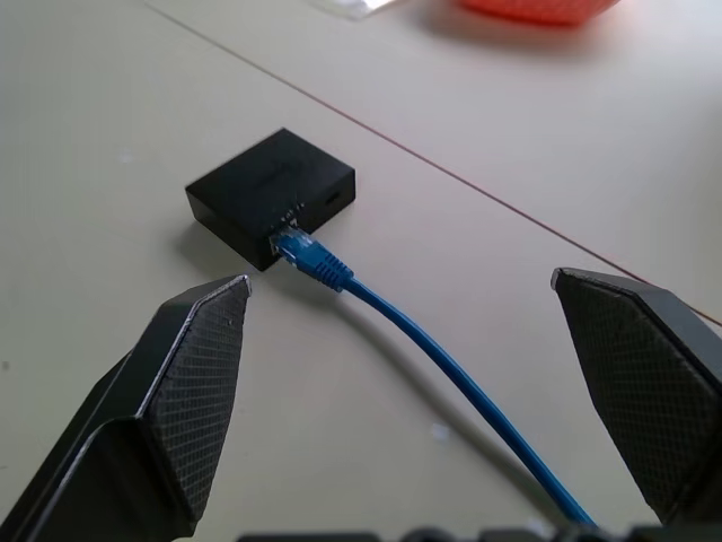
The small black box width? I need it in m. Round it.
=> 0.06
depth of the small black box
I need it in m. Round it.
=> 0.18
